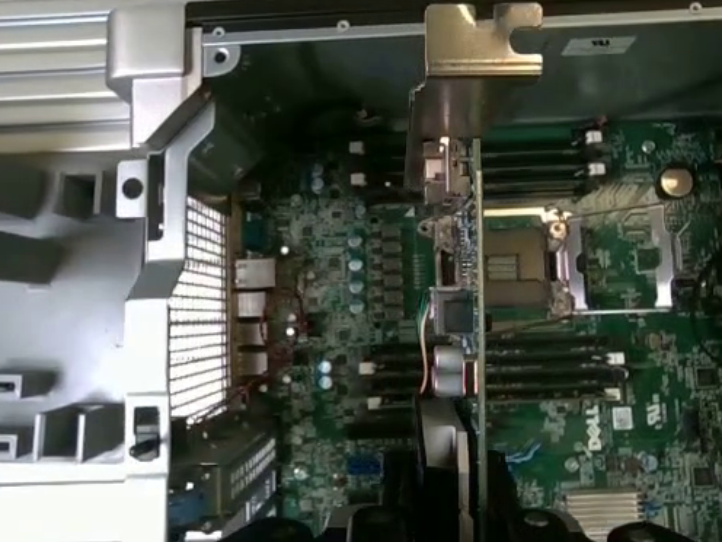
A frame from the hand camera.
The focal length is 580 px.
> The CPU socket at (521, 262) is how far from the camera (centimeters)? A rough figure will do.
36 centimeters
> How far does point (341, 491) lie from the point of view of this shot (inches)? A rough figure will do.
14 inches
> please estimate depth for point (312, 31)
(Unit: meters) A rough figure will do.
0.22 meters
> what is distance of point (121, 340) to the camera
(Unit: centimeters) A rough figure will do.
39 centimeters
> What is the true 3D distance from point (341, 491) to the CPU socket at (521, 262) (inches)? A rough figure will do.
7 inches
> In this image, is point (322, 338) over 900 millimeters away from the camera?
Nope
